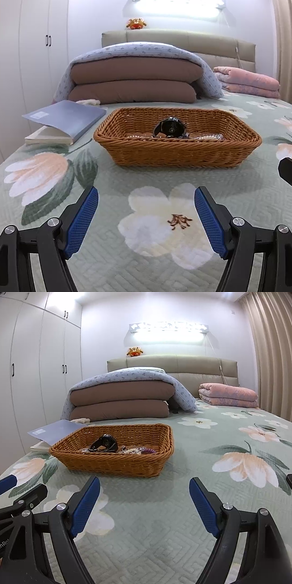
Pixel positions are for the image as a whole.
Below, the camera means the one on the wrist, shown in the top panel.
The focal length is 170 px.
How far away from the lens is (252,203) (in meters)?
0.19

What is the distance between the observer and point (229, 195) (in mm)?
216

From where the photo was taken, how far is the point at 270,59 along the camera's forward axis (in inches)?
64.74

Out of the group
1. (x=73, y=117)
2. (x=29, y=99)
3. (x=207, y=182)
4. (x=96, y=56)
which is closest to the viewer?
(x=207, y=182)

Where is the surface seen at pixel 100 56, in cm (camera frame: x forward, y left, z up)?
(65.3, 20.8, 40.7)

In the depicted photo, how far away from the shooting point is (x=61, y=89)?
70.9 cm

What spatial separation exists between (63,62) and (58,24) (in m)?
0.50

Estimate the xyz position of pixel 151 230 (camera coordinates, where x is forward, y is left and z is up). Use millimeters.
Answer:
(173, -7, -97)

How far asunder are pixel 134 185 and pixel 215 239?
182mm

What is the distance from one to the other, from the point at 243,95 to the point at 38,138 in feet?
4.36

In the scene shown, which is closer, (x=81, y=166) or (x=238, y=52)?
(x=81, y=166)

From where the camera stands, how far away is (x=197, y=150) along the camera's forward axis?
244 millimetres

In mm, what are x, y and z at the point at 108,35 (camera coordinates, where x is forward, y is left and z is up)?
(1510, 421, 1229)

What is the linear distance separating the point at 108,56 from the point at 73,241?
75.9 cm

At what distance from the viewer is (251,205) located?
0.622 ft

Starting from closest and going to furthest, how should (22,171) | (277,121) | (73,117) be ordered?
(22,171) < (73,117) < (277,121)

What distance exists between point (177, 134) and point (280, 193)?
0.23m

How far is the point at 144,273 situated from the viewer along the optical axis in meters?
0.13

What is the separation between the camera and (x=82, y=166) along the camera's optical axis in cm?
28.8

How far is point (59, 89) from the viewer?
0.71m

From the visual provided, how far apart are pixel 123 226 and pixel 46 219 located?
108mm

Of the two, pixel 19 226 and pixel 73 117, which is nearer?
pixel 19 226

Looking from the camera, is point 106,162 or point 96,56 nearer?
point 106,162
